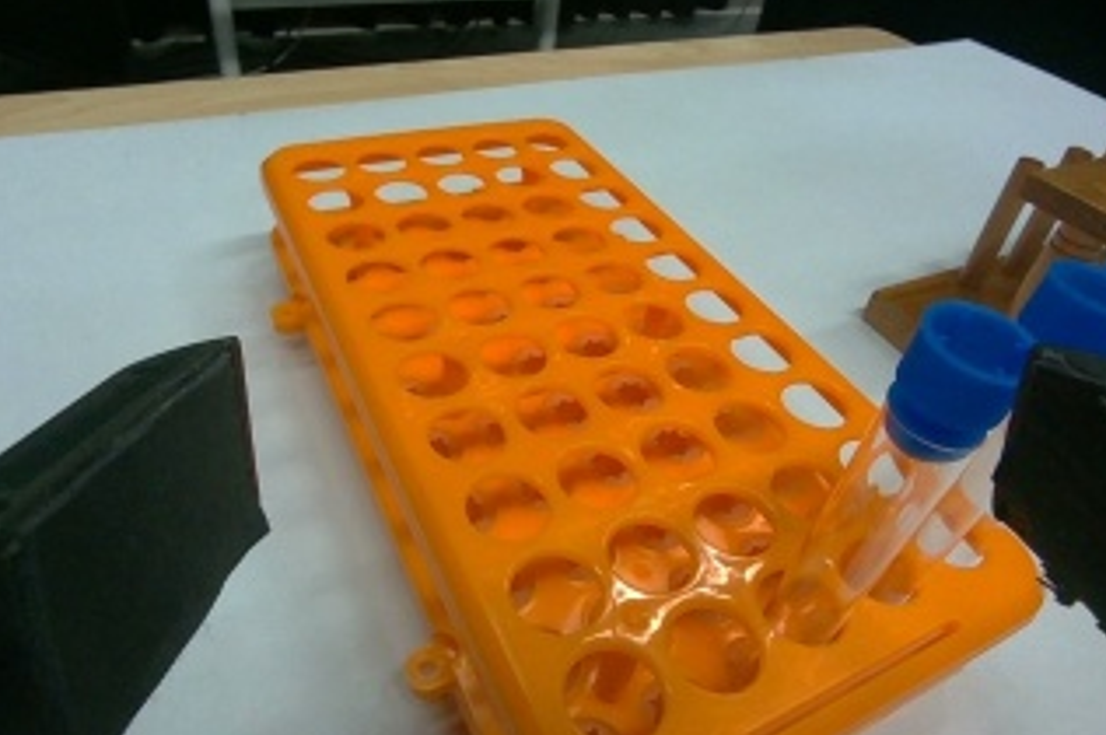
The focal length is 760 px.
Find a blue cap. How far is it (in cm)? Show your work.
Location: (953, 390)
Endpoints: (927, 457), (982, 310)
Apparent span = sqrt((982 - 927)^2 + (457 - 310)^2) = 157 px
Physical span: about 2.2 cm
Distance = focal length * physical span / apparent span = 760 * 2.2 / 157 = 10.6 cm
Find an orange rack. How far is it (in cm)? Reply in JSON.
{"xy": [607, 428], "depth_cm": 18.6}
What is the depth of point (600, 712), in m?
0.142
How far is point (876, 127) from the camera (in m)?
0.480
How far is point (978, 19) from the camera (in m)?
1.161
